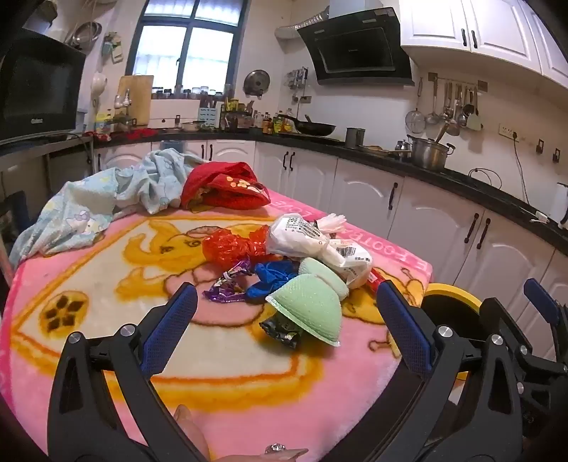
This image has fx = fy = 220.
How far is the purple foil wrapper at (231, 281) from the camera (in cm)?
28.9
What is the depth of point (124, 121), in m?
1.247
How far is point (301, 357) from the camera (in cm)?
20.3
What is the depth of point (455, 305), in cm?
39.2
